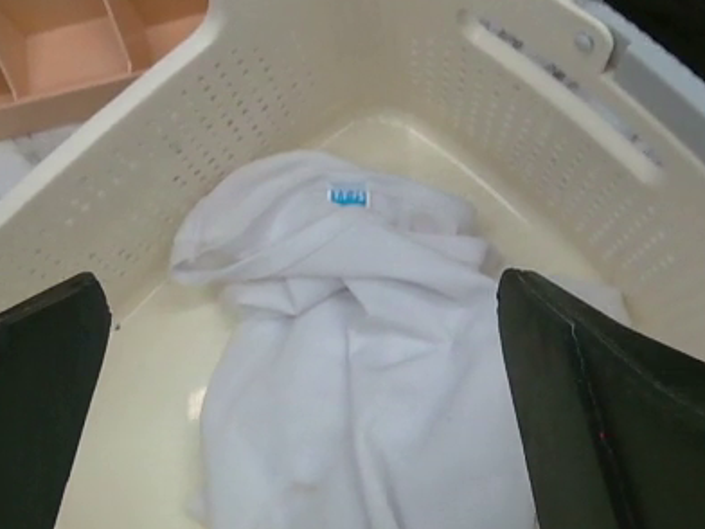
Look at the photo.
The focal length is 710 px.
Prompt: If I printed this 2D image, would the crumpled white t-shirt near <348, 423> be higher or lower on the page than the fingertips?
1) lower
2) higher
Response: 1

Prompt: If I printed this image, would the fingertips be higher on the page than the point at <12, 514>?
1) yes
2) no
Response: 1

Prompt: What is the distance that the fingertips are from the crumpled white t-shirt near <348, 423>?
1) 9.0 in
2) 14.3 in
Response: 1

